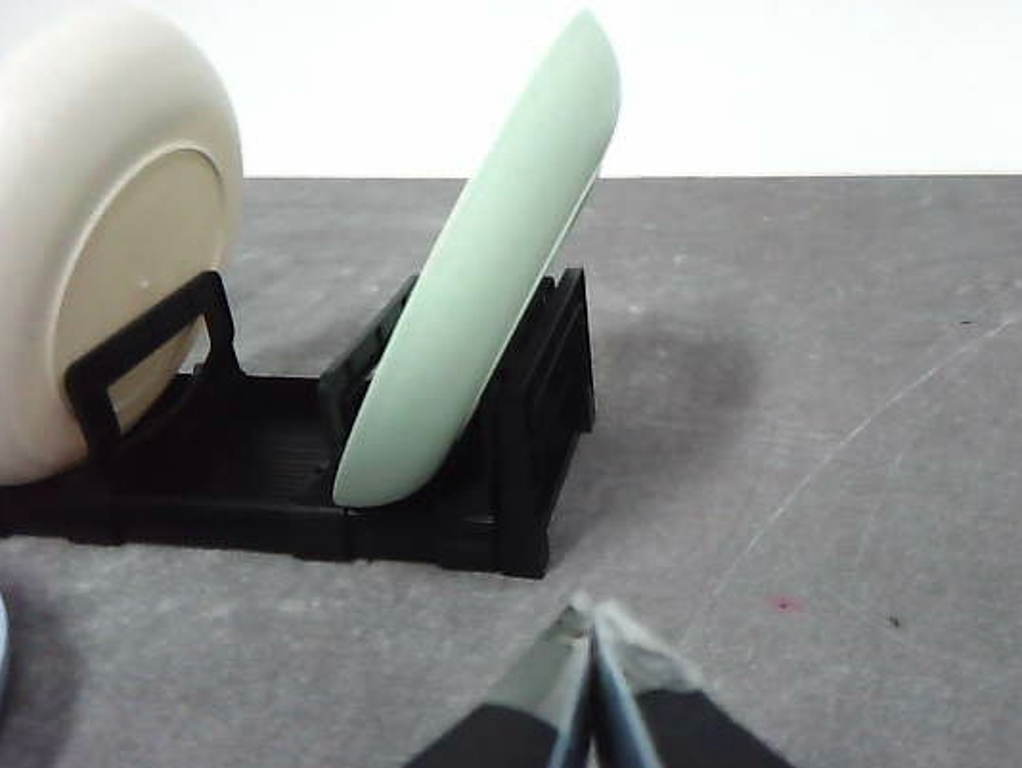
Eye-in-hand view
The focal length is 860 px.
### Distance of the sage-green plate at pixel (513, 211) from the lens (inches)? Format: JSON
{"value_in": 9.4}

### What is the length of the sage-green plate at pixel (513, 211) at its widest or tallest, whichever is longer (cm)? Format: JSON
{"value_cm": 17.4}

